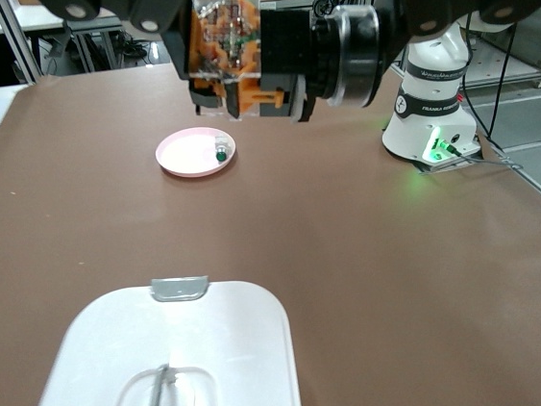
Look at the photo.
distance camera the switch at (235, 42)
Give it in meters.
0.12 metres.
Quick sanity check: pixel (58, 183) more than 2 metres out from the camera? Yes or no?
No.
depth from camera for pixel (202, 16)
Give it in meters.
0.12 metres.
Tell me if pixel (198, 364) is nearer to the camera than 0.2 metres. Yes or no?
No.
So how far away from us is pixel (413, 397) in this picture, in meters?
0.48 metres.
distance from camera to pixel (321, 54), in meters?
0.12 metres.
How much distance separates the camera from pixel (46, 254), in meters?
0.66 metres.
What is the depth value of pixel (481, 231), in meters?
0.69 metres.
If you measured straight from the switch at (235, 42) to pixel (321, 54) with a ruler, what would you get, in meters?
0.03 metres.
